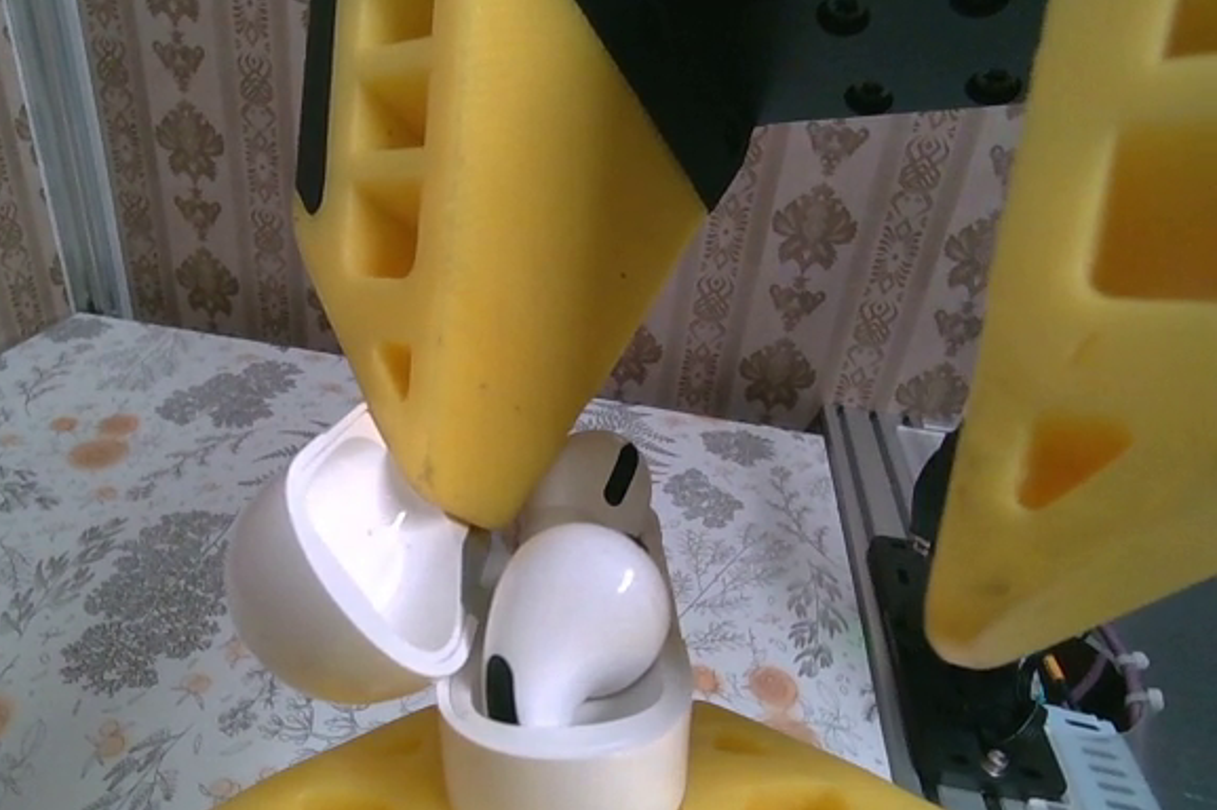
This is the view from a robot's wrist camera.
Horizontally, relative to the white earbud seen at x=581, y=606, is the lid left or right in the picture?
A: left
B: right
A: left
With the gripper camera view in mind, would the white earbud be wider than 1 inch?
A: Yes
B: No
B: No
